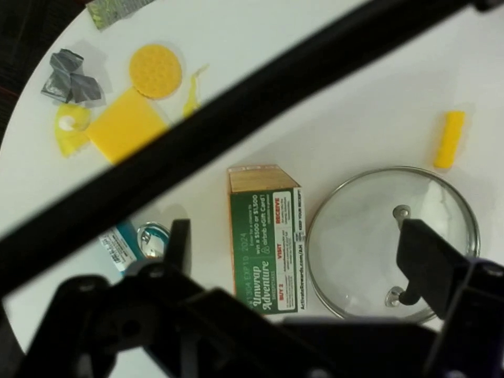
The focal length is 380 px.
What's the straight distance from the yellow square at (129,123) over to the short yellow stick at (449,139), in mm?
299
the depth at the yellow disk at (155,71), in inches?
13.9
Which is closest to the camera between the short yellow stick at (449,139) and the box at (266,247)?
box
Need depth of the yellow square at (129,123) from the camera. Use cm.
36.4
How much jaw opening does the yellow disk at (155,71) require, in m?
0.048
